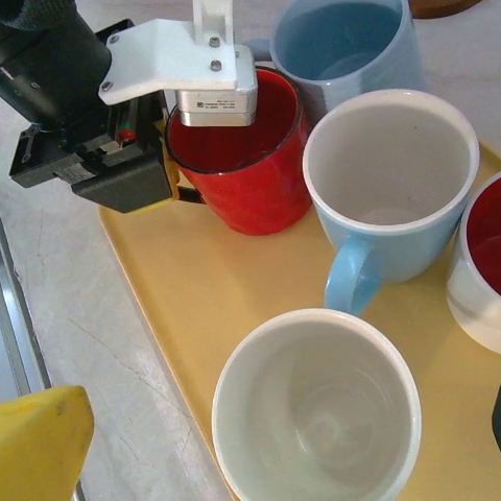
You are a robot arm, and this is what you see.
direction to move the light blue cup at (x=391, y=157) to reach the yellow tray at (x=206, y=282), left or right: left
For the light blue cup at (x=391, y=157) versus the white cup at (x=317, y=407) in the camera frame, the vertical direction is up.
Compared with the light blue cup at (x=391, y=157), the red cup at (x=243, y=169) sits to the left in the photo.
In the camera's frame, moving the red cup at (x=243, y=169) to where the white cup at (x=317, y=407) is takes 4.3 centimeters to the right, 14.0 centimeters down and 1.2 centimeters forward.
The yellow tray at (x=206, y=282) is the target; the vertical direction the red cup at (x=243, y=169) needs to travel in the image is down.
